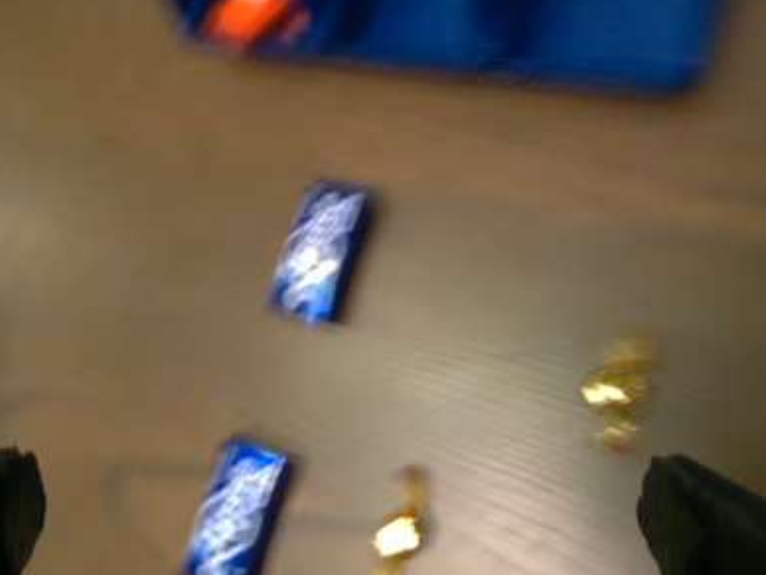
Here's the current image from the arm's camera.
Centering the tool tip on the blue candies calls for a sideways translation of 64 mm to the left.
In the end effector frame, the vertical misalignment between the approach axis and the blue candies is 205 mm down.
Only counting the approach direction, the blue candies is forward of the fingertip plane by 158 mm.
